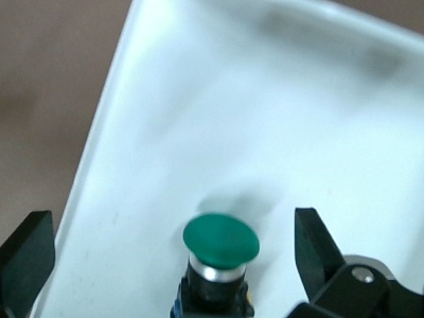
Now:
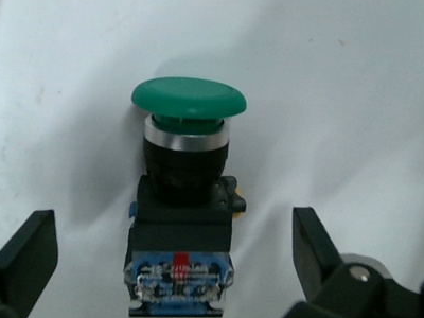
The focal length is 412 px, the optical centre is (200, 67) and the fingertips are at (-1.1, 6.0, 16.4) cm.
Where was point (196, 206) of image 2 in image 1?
[221, 312]
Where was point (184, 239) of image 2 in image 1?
out of view
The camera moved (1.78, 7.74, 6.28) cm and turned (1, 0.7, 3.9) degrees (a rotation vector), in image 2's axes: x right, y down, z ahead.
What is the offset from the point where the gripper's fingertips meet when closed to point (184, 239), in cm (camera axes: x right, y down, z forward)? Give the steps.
Match in image 1: out of view, so can't triangulate
Estimated depth ~ 15.3 cm
Right of the camera = (x - centre x) * depth / focal length = (184 - 200) * 15.3 / 412 = -0.6 cm
Down from the camera = (y - centre y) * depth / focal length = (239 - 67) * 15.3 / 412 = 6.4 cm
From the fingertips = (right, down, depth) - fingertips = (-0.6, 6.4, 15.3) - (-1.1, 6.0, 16.4) = (0.5, 0.4, -1.1) cm
Would closing now pinch that exact spot? yes
